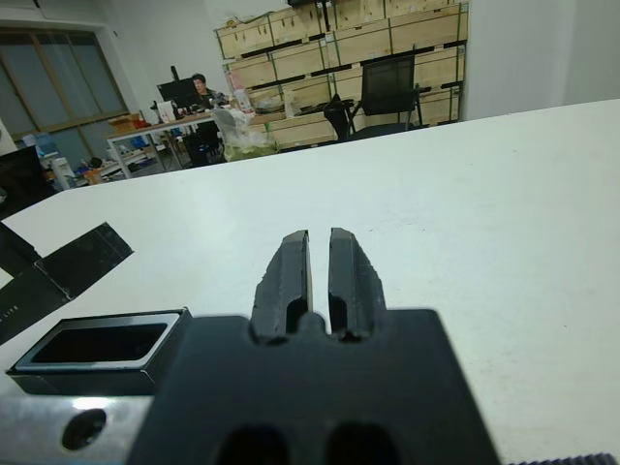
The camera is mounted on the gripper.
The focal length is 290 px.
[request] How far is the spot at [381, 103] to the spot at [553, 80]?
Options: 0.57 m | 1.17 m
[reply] 1.17 m
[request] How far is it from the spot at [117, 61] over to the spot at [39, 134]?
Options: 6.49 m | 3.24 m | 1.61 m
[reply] 1.61 m
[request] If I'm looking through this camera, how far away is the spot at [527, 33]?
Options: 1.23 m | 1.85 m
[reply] 1.85 m
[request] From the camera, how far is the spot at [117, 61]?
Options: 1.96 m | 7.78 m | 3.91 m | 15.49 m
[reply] 3.91 m
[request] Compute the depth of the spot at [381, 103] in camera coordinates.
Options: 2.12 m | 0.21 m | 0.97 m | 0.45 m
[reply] 2.12 m
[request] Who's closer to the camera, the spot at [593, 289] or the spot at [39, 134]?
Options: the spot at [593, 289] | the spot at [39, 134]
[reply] the spot at [593, 289]
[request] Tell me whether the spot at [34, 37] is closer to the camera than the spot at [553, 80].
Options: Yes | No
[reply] No
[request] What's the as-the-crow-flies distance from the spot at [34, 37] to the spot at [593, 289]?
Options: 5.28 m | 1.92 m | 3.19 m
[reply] 5.28 m
